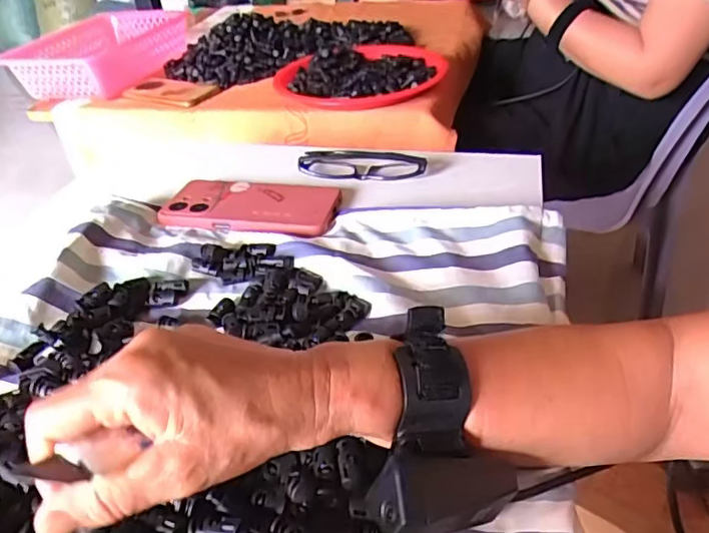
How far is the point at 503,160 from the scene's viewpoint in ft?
2.02

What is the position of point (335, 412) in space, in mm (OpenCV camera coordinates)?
(-8, 66, 257)

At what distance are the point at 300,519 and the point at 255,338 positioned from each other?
13.9 cm

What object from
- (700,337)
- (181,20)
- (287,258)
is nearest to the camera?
(700,337)

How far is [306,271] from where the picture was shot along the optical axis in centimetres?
46.3

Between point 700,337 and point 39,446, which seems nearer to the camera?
point 39,446

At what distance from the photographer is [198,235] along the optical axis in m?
0.52

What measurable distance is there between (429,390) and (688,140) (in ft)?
2.67

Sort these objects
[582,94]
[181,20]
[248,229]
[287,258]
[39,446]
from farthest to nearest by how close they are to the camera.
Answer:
[181,20], [582,94], [248,229], [287,258], [39,446]

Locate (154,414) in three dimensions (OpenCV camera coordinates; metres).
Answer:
(-0.082, 0.060, 0.230)

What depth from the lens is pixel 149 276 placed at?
1.540 ft

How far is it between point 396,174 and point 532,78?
0.47 m

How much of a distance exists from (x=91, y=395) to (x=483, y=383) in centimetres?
18.0

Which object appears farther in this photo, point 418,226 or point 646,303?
point 646,303

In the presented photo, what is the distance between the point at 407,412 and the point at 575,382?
3.67 inches

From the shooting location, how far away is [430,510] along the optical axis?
0.848ft

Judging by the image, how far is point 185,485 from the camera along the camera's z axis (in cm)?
23.1

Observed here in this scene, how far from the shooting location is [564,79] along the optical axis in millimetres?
891

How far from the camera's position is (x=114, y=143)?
0.87m

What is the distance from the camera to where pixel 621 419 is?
296 millimetres

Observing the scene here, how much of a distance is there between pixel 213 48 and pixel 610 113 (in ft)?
2.17

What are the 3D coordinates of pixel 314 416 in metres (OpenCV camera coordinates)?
(-0.018, 0.067, 0.253)

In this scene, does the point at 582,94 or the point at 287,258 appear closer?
the point at 287,258
